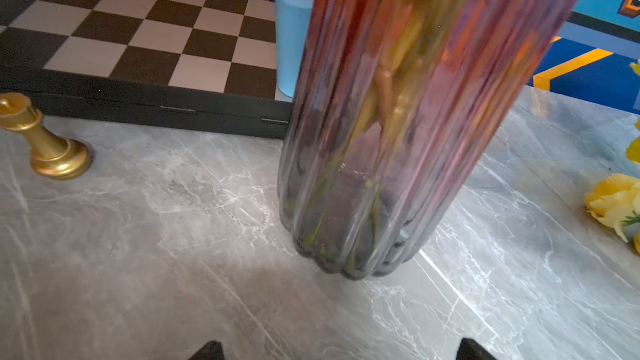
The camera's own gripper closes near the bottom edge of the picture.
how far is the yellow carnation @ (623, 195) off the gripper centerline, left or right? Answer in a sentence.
Lining my fingers up with the yellow carnation @ (623, 195) takes a sideways move of 24.4 cm right.

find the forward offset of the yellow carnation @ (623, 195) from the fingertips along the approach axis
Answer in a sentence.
Moving straight along its axis, the tool tip reaches the level of the yellow carnation @ (623, 195) after 13.4 cm.

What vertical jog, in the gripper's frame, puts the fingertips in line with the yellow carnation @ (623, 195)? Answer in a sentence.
The gripper's vertical error to the yellow carnation @ (623, 195), expressed in its own frame, is 0.6 cm up.

